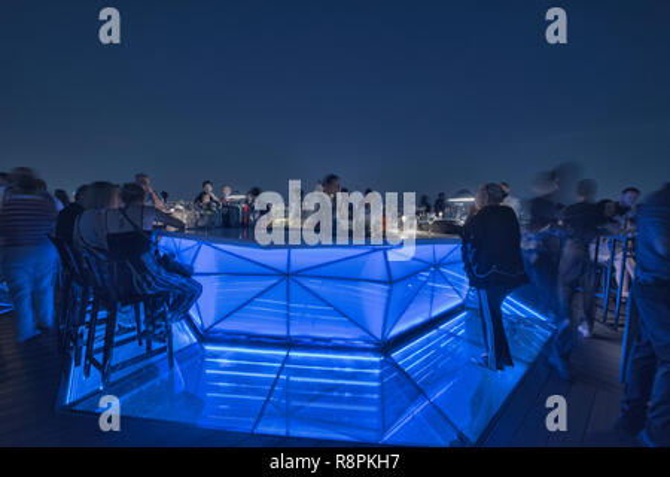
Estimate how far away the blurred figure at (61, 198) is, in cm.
523.6
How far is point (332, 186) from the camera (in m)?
3.736
